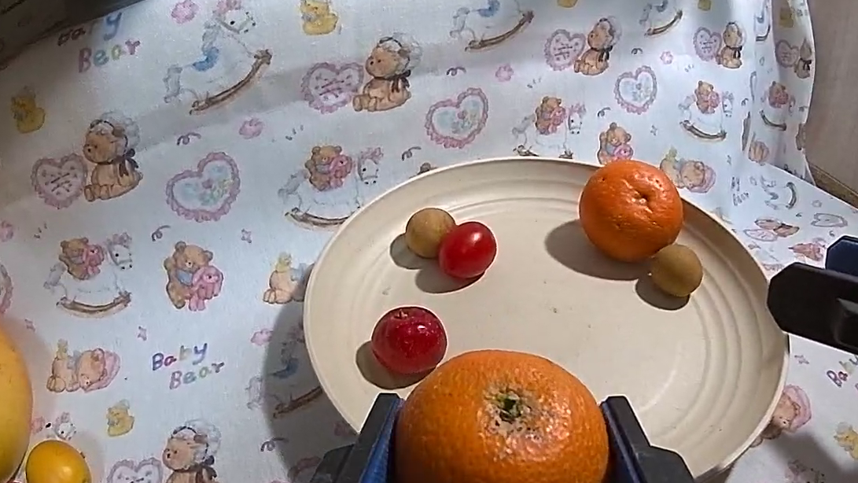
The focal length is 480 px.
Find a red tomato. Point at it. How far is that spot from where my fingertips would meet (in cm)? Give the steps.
Where the fingertips would meet: pixel (496, 407), depth ≈ 13.1 cm
Red tomato: pixel (466, 251), depth ≈ 20.8 cm
Ahead = object depth − fingertip depth = 20.8 − 13.1 = 7.7 cm
Right of the fingertips ≈ -1.3 cm
Down from the fingertips ≈ -4.8 cm
Distance = √(ahead² + right² + down²) = √(7.7² + (-1.3)² + (-4.8)²) = 9.2 cm
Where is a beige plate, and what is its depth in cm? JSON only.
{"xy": [702, 368], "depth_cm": 18.4}
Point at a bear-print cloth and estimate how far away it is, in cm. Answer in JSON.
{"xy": [134, 194], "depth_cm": 16.6}
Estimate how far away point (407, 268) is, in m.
0.223
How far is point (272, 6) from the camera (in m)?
0.155
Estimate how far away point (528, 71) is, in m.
0.246
